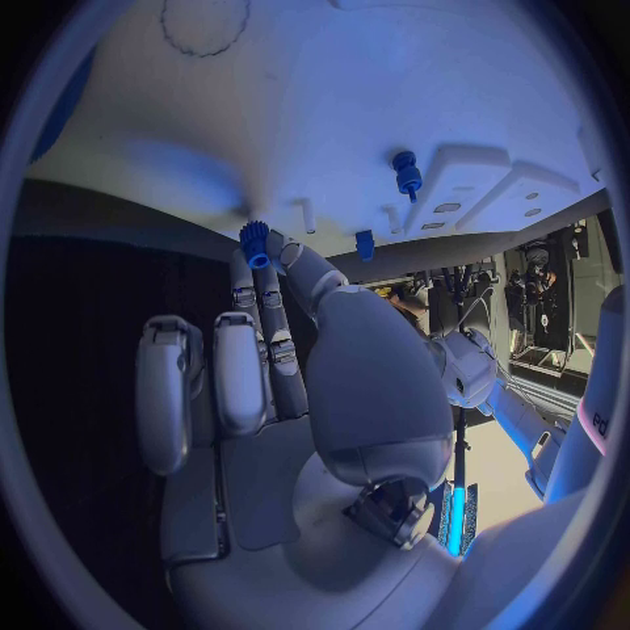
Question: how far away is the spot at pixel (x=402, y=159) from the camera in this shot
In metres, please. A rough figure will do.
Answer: about 0.07m

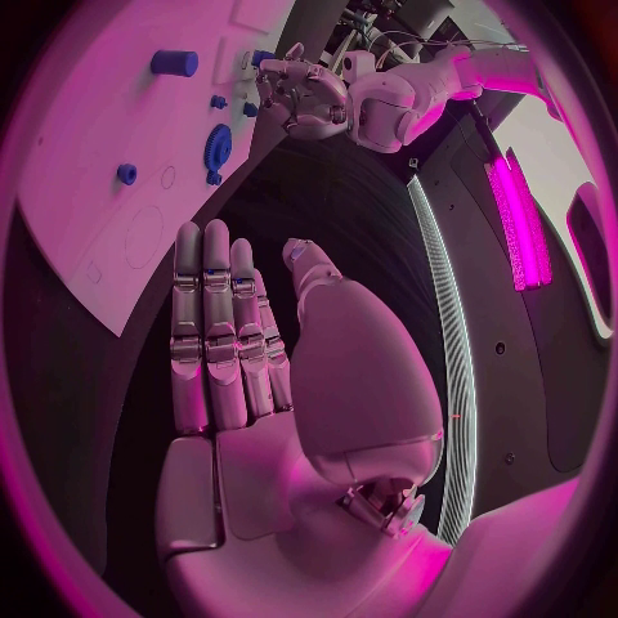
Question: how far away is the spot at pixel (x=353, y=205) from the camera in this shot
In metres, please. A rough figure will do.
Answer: about 1.29m

